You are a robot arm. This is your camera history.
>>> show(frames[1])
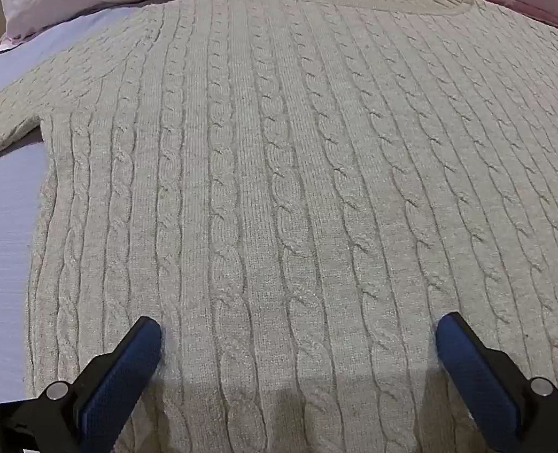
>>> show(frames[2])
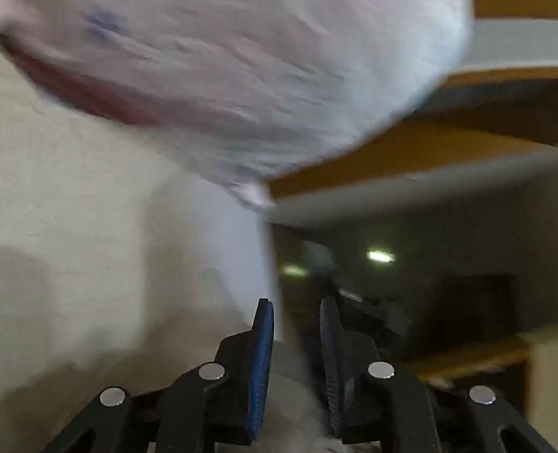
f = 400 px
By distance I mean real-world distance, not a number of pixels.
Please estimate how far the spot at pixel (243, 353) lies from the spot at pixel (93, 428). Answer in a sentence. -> Measured point to point, the spot at pixel (243, 353) and the spot at pixel (93, 428) are 0.042 metres apart.
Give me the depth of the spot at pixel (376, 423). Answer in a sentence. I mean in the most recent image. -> The z-distance from the camera to the spot at pixel (376, 423) is 0.066 metres.
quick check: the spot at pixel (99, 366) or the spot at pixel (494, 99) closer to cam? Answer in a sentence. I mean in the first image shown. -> When the spot at pixel (99, 366) and the spot at pixel (494, 99) are compared by distance to the camera, the closer is the spot at pixel (99, 366).
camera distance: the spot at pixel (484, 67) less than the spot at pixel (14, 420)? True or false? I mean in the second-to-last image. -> false
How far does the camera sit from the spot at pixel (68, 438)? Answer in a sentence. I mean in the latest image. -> By my estimate, the spot at pixel (68, 438) is 0.057 metres from the camera.
